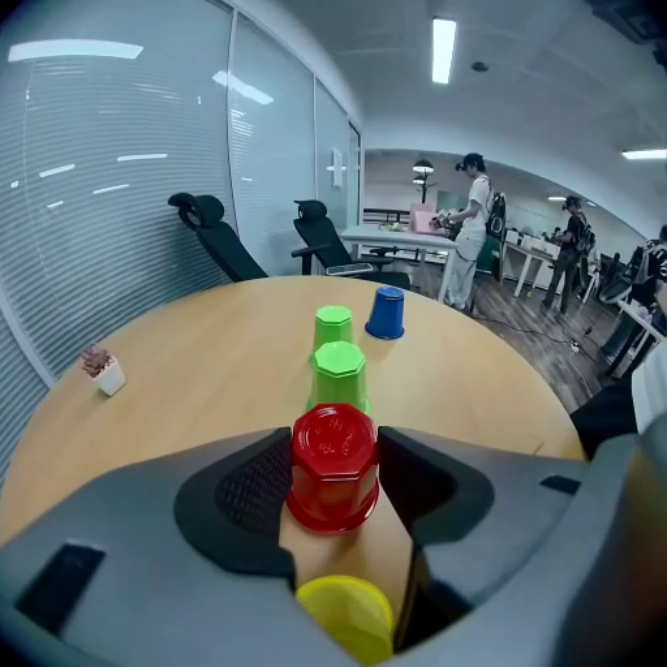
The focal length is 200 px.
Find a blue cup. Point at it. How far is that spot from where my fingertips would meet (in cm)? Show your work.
Where the fingertips would meet: pixel (347, 425), depth ≈ 11.0 cm
Blue cup: pixel (387, 314), depth ≈ 32.9 cm
Ahead = object depth - fingertip depth = 32.9 - 11.0 = 21.9 cm
Right of the fingertips ≈ 8.4 cm
Down from the fingertips ≈ -8.8 cm
Straight-line distance = sqrt(ahead^2 + right^2 + down^2) = sqrt(21.9^2 + 8.4^2 + (-8.8)^2) = 25.1 cm
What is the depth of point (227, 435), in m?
0.191
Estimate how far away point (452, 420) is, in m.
0.202
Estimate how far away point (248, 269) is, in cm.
81.6
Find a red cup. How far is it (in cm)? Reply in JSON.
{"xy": [334, 465], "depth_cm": 7.9}
